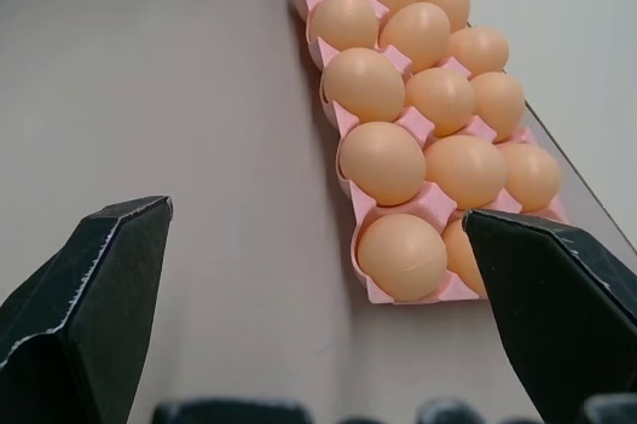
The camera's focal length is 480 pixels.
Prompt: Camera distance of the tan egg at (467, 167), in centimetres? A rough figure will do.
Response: 24 cm

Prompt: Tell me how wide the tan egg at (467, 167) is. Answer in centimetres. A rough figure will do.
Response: 4 cm

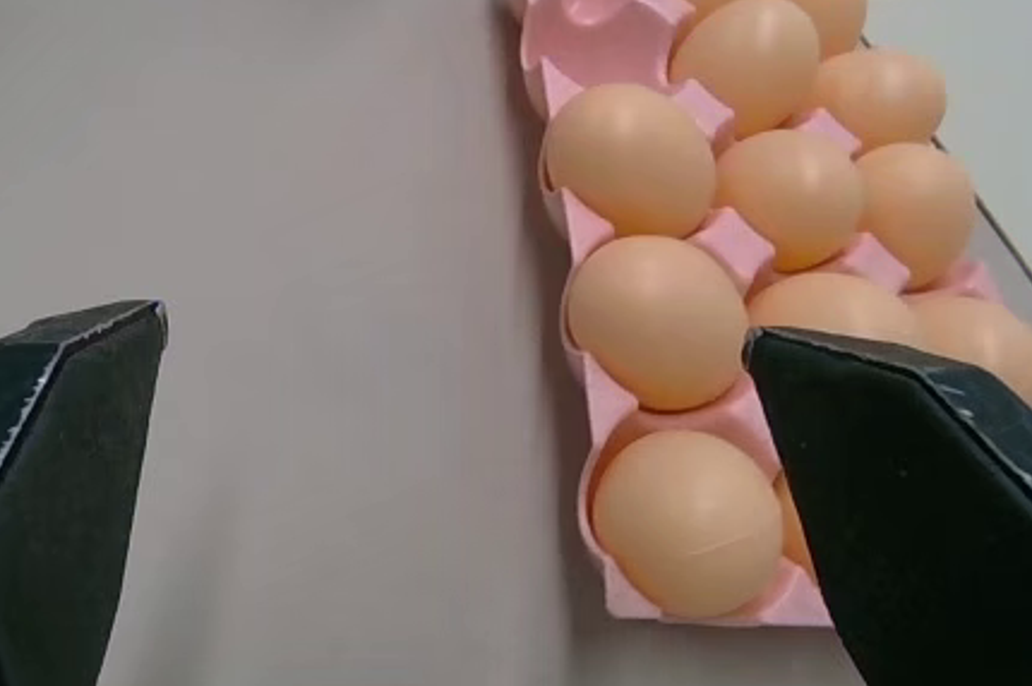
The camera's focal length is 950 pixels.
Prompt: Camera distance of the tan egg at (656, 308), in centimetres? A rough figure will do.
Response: 21 cm

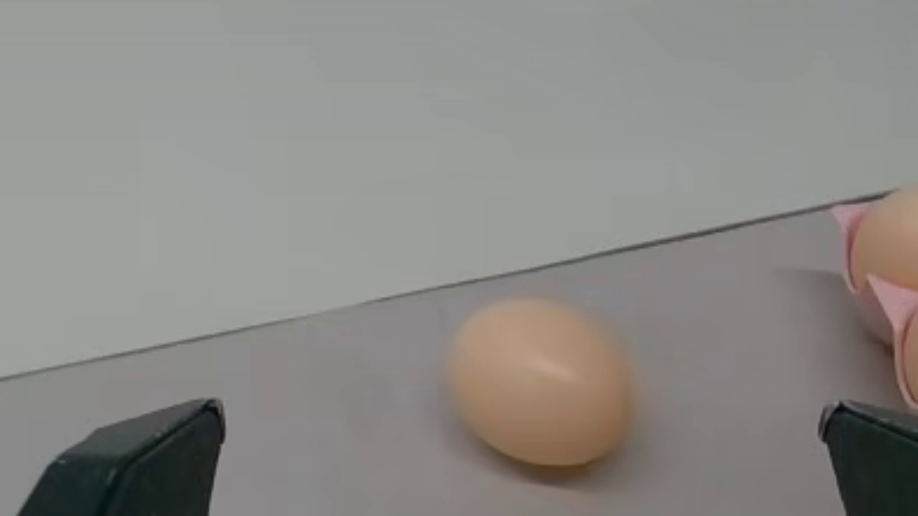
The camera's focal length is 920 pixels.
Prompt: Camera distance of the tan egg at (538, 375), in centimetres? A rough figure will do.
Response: 22 cm

